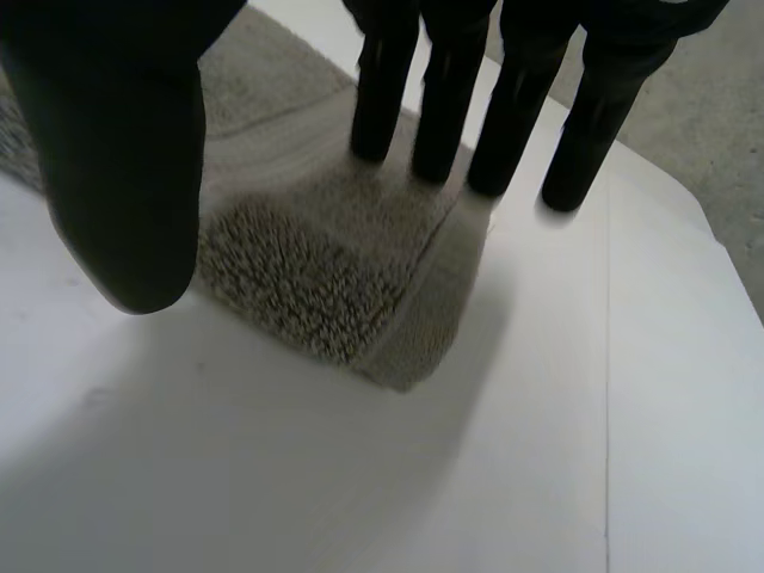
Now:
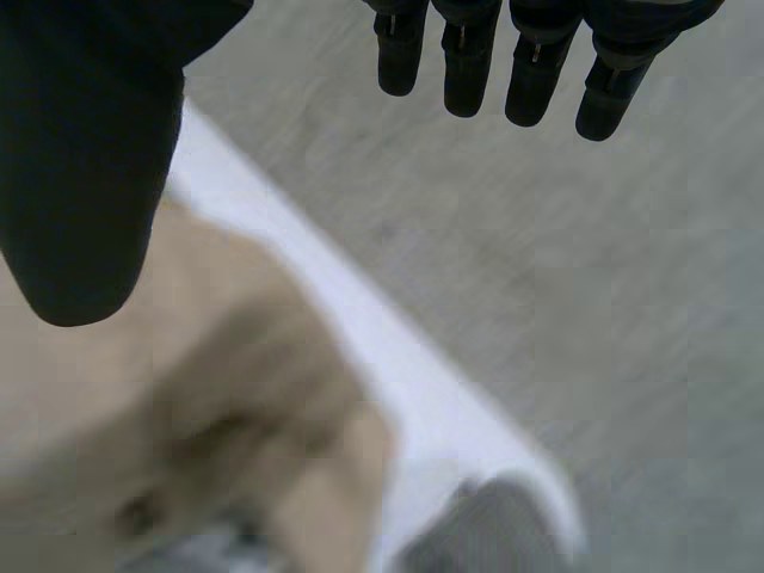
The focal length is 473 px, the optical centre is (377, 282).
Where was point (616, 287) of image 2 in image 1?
out of view
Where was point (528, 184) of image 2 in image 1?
out of view
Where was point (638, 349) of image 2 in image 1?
out of view
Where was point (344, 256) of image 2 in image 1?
out of view
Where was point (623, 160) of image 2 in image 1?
out of view
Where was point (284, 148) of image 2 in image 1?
out of view
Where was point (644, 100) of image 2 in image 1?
out of view
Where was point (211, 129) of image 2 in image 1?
out of view
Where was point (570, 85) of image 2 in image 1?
out of view
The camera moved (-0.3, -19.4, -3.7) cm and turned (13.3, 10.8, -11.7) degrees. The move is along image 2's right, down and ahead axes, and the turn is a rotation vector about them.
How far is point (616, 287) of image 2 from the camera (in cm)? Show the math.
In image 1: out of view, so can't triangulate
Estimated depth ≈ 59.2 cm
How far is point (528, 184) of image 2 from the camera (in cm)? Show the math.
In image 1: out of view, so can't triangulate
Estimated depth ≈ 59.6 cm
